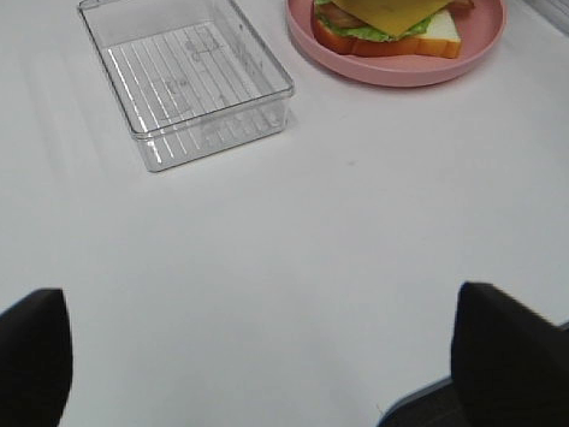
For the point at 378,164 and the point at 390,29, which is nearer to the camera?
the point at 378,164

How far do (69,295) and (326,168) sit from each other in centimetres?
21.4

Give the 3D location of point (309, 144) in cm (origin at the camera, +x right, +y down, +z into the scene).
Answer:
(2.1, -5.7, 49.0)

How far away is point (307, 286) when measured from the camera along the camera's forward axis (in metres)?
0.410

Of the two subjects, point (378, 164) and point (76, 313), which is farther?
point (378, 164)

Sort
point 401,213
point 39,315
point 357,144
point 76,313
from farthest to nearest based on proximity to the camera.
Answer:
point 357,144 > point 401,213 > point 76,313 > point 39,315

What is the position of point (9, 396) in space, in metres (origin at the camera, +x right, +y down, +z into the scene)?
(-0.043, 0.028, 0.094)

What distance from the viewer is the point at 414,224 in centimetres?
44.5

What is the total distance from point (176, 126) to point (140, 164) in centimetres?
5.6

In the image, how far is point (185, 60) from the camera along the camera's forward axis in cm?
55.1

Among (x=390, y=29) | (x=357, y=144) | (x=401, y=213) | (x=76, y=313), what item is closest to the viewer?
(x=76, y=313)

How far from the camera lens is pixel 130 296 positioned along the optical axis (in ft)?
1.316

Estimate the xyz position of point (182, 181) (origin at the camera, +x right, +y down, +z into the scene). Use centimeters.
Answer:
(-8.0, -2.5, 46.3)

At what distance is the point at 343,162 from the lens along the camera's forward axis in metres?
0.479

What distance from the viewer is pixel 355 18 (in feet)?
1.795

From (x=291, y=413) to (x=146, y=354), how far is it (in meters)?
0.097

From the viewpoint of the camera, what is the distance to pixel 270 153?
48.4cm

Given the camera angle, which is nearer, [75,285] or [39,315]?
[39,315]

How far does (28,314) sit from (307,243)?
33.4cm

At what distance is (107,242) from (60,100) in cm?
16.5

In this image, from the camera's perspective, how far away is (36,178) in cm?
46.0

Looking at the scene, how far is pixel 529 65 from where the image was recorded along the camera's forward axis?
559mm

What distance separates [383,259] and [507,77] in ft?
0.785
